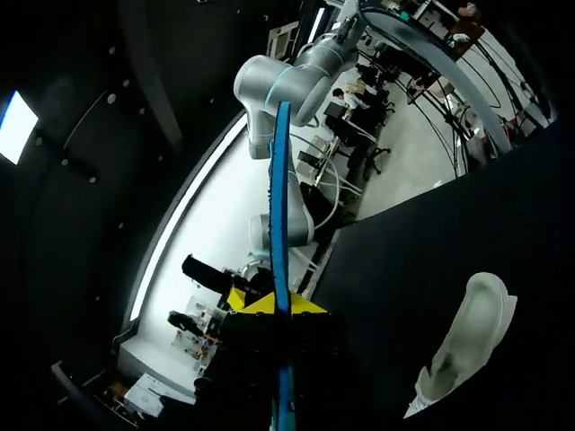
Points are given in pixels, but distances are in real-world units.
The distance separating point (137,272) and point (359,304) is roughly 3.3 m.
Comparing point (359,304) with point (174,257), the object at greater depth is point (174,257).
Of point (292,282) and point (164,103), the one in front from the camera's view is point (164,103).
